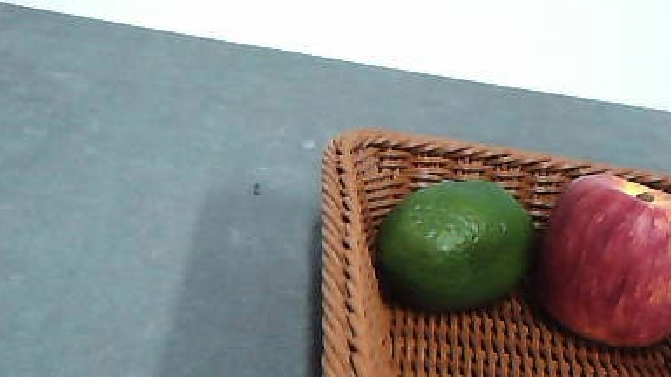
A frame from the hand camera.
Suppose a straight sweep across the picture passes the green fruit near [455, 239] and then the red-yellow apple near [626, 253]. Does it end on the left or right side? right
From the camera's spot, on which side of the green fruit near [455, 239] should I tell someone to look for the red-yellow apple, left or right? right
